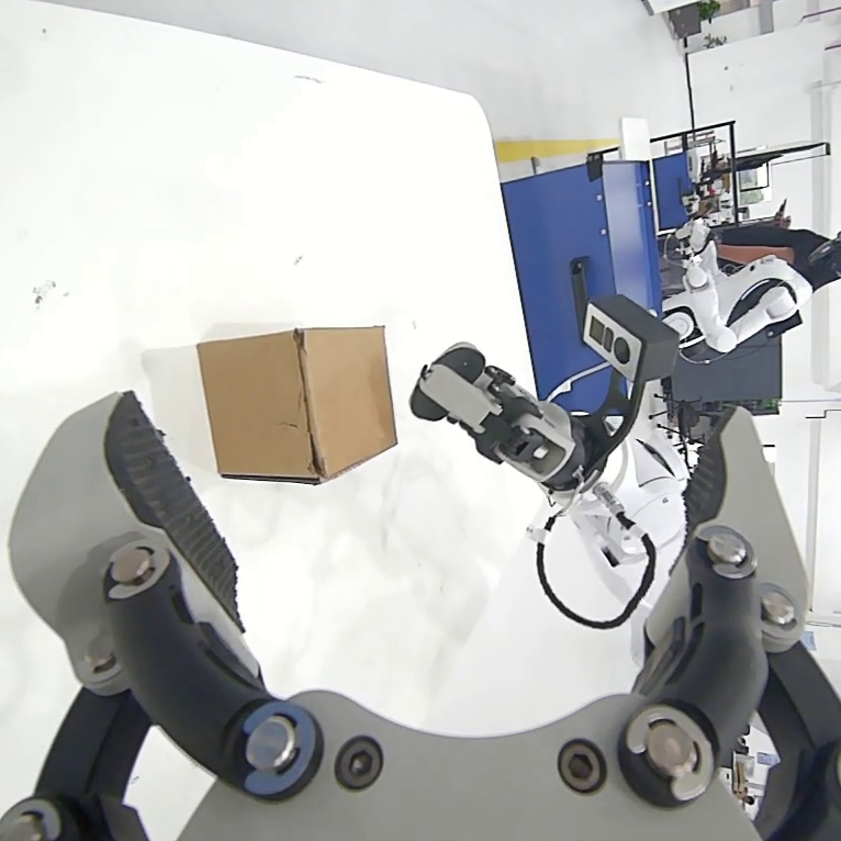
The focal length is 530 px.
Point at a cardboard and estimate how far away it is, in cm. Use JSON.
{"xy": [298, 403], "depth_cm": 28.2}
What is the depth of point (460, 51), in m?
2.168
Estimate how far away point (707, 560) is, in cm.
8.3
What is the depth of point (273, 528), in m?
0.359
